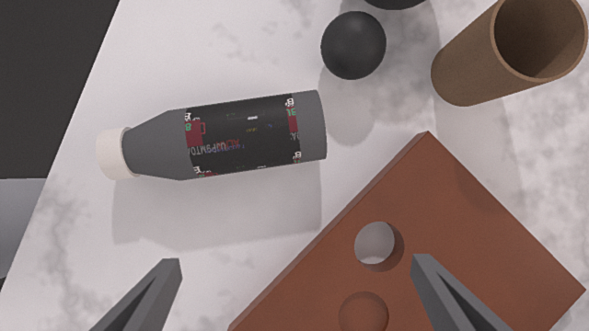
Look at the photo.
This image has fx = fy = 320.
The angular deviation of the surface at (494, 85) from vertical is 1°.
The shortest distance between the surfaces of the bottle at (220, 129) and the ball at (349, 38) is 1.7 centimeters.
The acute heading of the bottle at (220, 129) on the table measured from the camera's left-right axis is 9°.
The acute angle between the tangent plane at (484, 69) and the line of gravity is 1°.
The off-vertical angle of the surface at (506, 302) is 90°.
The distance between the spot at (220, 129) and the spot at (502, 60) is 14.3 centimeters.
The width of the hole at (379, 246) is 3.1 centimeters.
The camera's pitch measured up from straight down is 2°.
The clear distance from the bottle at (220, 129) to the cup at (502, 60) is 8.2 centimeters.
